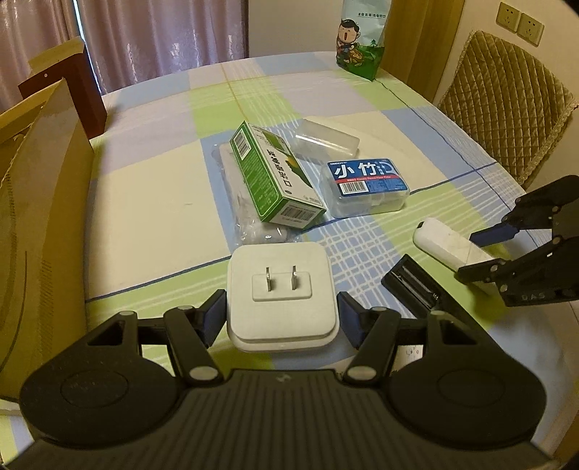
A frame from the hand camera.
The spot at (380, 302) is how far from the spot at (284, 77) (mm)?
Roughly 425mm.
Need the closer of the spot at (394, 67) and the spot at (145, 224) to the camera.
The closer one is the spot at (145, 224).
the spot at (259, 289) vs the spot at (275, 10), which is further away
The farther one is the spot at (275, 10).
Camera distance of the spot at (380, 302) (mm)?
210mm or so.
